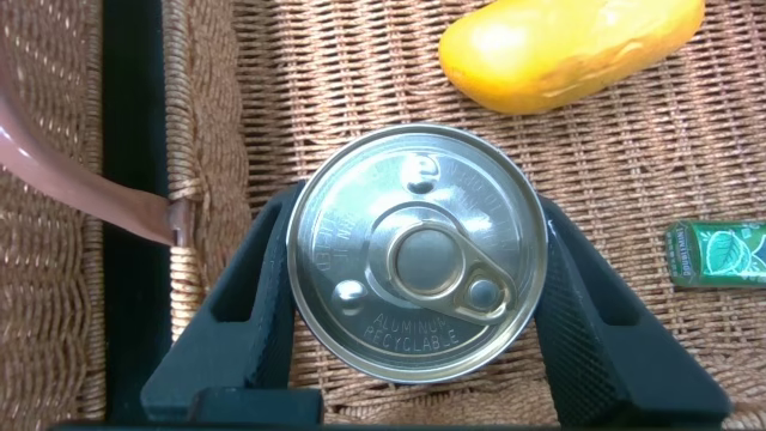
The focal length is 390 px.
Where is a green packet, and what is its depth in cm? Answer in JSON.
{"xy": [716, 254], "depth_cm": 17.3}
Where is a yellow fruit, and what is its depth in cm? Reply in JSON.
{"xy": [569, 48], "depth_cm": 16.1}
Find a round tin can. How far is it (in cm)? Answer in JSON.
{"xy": [417, 269], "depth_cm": 10.0}
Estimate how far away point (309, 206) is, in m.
0.106
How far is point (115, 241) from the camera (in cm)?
20.3
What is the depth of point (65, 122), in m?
0.187
